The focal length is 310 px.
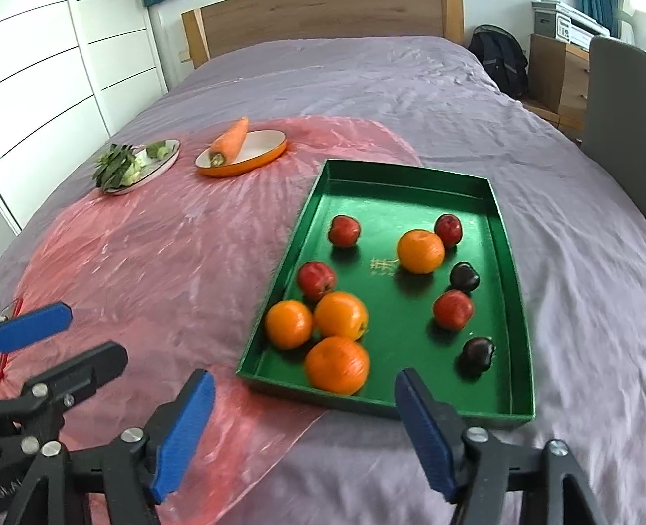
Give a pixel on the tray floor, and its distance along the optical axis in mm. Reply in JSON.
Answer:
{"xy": [383, 266], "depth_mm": 294}

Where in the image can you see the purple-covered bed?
(612,306)

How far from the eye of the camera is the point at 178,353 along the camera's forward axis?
0.236 metres

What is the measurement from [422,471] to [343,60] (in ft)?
4.285

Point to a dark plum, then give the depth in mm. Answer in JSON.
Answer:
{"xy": [478, 354], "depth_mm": 205}

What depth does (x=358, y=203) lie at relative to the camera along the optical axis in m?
0.370

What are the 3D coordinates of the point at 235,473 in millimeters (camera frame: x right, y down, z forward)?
(-54, 133, 155)

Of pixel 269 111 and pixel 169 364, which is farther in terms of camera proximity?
pixel 269 111

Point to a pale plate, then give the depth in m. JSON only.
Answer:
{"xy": [166, 162], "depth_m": 0.523}

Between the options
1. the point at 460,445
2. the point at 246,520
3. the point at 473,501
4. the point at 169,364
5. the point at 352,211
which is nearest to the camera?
the point at 473,501

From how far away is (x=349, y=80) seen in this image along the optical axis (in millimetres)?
864

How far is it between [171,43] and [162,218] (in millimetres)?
1836

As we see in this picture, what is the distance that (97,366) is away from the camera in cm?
10.0

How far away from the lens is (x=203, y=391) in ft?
0.330

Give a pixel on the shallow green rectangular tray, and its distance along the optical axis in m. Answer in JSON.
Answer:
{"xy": [520, 337], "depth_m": 0.208}

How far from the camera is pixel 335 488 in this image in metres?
0.154

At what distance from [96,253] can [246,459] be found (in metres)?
0.379

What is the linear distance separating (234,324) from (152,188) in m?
0.366

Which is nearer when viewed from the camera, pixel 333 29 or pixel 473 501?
pixel 473 501

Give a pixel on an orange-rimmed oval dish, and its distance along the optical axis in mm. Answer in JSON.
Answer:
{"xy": [259, 154], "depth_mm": 507}

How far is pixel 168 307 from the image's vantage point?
0.276 meters

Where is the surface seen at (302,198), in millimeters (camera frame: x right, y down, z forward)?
(-24, -80, 375)

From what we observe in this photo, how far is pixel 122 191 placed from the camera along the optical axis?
0.488 meters
